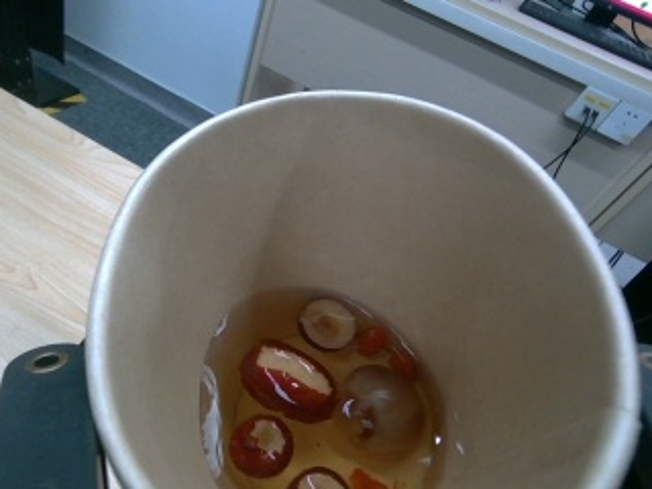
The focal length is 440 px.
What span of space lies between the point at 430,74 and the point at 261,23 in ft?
1.811

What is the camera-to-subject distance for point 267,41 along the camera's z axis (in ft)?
4.670

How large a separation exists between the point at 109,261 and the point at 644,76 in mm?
1417

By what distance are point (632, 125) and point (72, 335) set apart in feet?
4.356

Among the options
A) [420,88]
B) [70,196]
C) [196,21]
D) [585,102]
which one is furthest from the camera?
[196,21]

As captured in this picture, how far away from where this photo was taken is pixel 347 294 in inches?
5.40

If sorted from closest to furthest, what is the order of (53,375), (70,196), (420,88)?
(53,375)
(70,196)
(420,88)

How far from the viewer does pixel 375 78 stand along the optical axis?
1366 mm

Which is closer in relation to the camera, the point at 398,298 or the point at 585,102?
the point at 398,298

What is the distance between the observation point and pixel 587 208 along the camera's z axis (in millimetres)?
1335

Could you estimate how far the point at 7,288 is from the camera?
1.074ft

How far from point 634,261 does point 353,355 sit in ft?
5.368

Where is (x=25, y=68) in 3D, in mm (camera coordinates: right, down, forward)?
(-1027, -604, 1418)

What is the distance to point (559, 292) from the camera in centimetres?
7.8

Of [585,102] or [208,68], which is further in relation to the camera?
[208,68]

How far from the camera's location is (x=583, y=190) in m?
1.316

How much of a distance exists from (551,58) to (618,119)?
0.750ft

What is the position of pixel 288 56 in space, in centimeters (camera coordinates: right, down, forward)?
(-12.4, -61.2, 142.8)

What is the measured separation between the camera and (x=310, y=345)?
0.130m

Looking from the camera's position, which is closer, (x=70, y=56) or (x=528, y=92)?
(x=528, y=92)

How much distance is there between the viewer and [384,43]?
1304mm

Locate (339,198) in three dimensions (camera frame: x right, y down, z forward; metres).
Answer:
(0.003, -0.011, 0.110)

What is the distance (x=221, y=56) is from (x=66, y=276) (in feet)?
4.381
